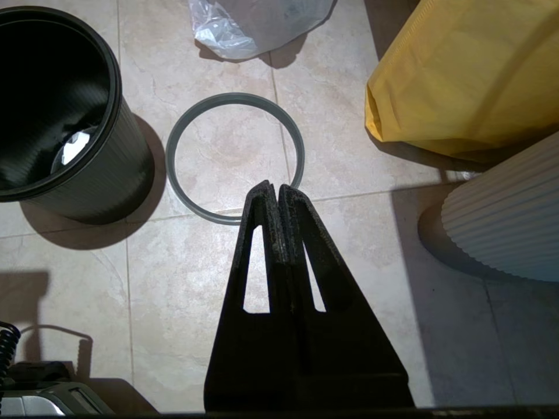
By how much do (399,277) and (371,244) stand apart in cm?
7.3

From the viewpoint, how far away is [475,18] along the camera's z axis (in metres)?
0.426

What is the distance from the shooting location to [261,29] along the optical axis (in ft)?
2.322

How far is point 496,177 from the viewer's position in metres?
0.475

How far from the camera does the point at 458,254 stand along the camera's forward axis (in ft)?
2.010

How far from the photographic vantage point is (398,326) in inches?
25.43

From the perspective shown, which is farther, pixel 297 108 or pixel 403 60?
pixel 297 108

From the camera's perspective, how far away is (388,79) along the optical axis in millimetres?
622

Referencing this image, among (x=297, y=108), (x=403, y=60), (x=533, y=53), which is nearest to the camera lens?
(x=533, y=53)

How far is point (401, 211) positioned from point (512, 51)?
32.1 centimetres

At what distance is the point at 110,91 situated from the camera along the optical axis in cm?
43.0

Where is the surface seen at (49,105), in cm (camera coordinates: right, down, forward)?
(-38.3, -17.4, 58.9)

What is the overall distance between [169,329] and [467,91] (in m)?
0.570

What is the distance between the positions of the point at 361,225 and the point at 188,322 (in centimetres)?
34.7

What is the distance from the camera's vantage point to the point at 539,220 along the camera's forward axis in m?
0.404

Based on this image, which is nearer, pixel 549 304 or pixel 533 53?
pixel 533 53

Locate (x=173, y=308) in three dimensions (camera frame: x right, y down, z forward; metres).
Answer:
(-0.182, 0.168, 0.623)

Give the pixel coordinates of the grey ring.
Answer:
(177,175)
